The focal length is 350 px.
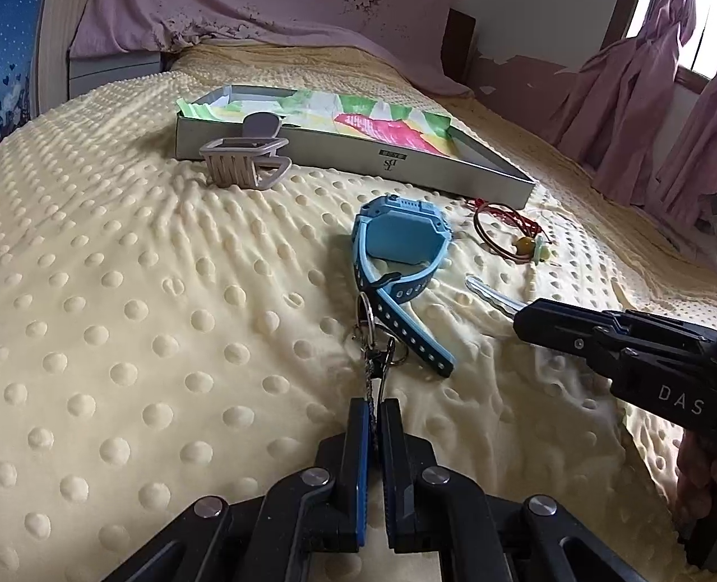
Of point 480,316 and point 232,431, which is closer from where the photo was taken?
point 232,431

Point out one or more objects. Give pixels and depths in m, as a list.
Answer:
- black clip [373, 378]: 0.135 m

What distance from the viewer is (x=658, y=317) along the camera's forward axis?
159mm

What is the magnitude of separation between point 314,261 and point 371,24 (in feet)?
5.653

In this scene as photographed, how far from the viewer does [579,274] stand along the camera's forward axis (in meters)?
0.254

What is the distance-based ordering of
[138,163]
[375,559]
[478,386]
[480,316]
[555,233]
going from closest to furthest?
[375,559] < [478,386] < [480,316] < [138,163] < [555,233]

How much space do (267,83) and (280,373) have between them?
1.963 ft

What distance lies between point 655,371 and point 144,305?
0.205m

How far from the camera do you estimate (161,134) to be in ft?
0.898

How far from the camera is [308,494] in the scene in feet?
0.207

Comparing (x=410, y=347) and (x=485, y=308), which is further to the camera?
(x=485, y=308)

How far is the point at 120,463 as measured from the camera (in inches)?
3.31

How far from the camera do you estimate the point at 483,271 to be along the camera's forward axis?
215mm

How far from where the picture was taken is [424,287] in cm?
18.7

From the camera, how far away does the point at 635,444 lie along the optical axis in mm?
142

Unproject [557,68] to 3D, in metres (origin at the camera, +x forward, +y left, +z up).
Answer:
(1.049, -0.811, 0.964)

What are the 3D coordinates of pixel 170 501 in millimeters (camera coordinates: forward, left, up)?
(82, 61, -64)

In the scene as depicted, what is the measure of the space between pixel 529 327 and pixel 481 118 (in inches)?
54.69
